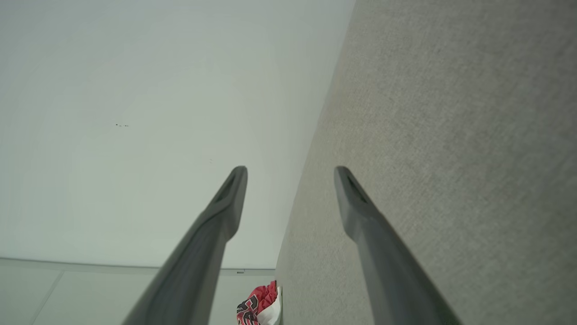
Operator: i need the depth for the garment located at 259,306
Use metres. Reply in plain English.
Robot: In this image, the depth of the garment located at 259,306 is roughly 0.592 m.
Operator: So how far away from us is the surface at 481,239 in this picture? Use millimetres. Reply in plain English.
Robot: The distance from the camera to the surface at 481,239 is 116 mm.
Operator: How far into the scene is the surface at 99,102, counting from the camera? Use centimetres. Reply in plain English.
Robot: Seen from the camera, the surface at 99,102 lies at a depth of 59.5 cm.
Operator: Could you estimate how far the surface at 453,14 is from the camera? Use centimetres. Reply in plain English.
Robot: The distance from the camera to the surface at 453,14 is 14.7 cm.
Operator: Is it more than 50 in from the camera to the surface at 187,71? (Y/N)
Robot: N
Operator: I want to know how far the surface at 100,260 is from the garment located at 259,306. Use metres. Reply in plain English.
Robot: The surface at 100,260 and the garment located at 259,306 are 0.878 m apart.
